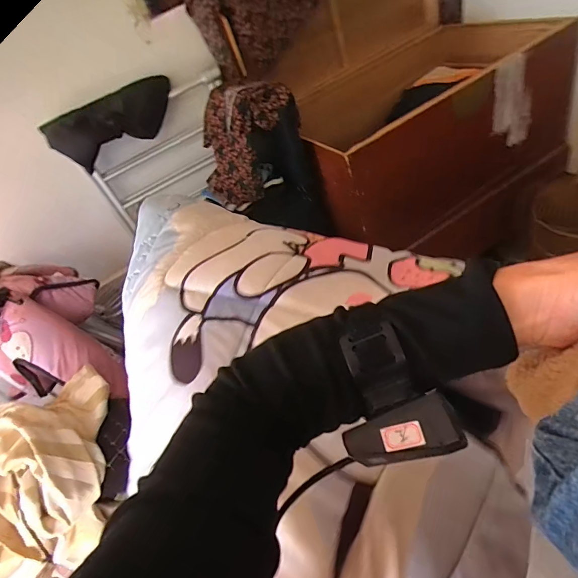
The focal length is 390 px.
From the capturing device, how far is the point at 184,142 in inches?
58.69

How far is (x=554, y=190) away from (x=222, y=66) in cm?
133.7

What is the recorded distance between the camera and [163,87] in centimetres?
143.9

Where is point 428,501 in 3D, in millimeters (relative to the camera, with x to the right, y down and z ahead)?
(144, 220, 399)

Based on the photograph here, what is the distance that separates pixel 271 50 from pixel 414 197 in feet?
2.62

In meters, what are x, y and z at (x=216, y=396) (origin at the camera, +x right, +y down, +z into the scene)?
(-0.052, 0.078, 0.277)

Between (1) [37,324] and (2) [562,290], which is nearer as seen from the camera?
(2) [562,290]

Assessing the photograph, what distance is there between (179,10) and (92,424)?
54.77 inches

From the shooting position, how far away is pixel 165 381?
1.589ft

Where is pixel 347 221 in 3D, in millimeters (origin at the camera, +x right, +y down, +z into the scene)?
(199, -232, 1321)

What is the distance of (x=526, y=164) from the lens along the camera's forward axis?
4.974 ft

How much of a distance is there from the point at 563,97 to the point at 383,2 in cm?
81.3

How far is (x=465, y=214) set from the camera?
146.9 centimetres

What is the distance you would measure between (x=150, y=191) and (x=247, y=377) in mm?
1359

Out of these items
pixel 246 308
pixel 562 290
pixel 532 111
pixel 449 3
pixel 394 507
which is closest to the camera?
pixel 562 290

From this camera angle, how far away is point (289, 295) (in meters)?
0.50

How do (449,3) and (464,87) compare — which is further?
(449,3)

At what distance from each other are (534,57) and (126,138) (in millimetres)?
1433

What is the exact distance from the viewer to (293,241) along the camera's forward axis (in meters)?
0.60

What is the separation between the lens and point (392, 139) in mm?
1193

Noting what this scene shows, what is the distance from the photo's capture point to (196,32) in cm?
141.8

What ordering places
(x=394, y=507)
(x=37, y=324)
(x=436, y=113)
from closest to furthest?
(x=394, y=507)
(x=37, y=324)
(x=436, y=113)
